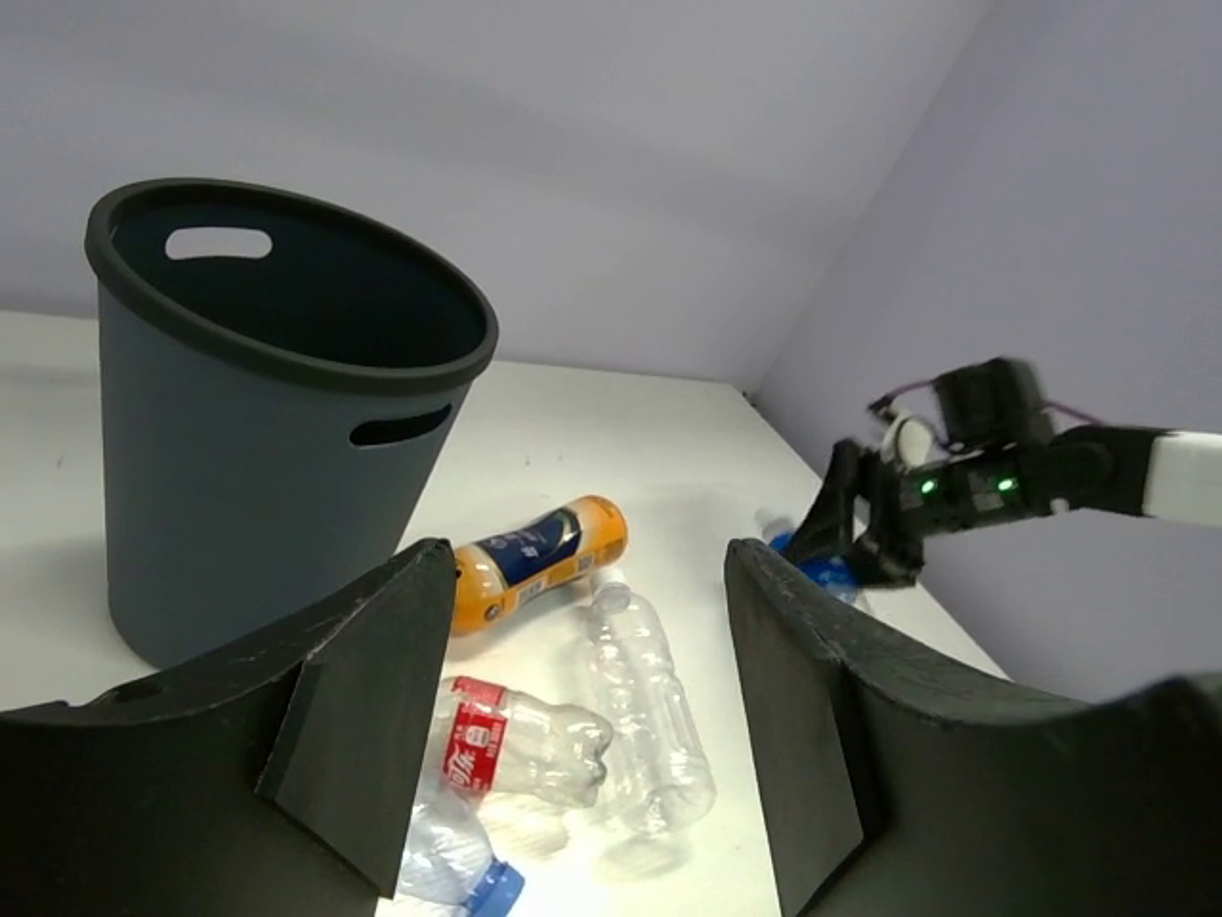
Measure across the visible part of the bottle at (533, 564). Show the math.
Real size: about 5.0 cm
Endpoints: (517, 531), (546, 590)
Size in pixels = sqrt((546 - 517)^2 + (590 - 531)^2) = 66 px
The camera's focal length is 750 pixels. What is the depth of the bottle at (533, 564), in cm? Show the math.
Distance from the camera = focal length * real size / size in pixels = 750 * 5.0 / 66 = 56.8 cm
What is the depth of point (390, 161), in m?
0.700
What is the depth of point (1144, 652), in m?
0.765
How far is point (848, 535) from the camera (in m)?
0.612
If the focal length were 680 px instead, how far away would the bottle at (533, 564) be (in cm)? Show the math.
Distance from the camera = focal length * real size / size in pixels = 680 * 5.0 / 66 = 51.5 cm
